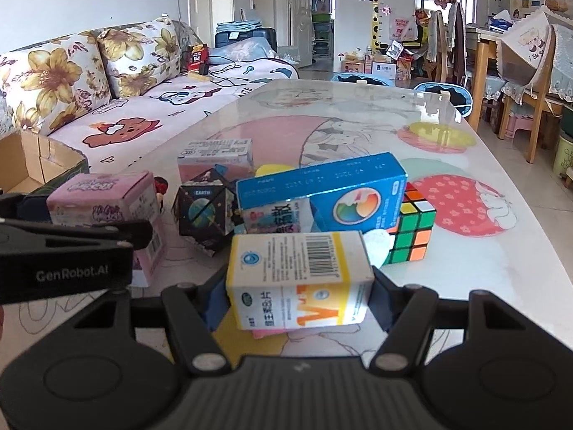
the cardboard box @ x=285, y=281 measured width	0.05m
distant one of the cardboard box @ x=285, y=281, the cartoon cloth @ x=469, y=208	the cartoon cloth
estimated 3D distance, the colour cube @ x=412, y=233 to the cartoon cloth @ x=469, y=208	0.13m
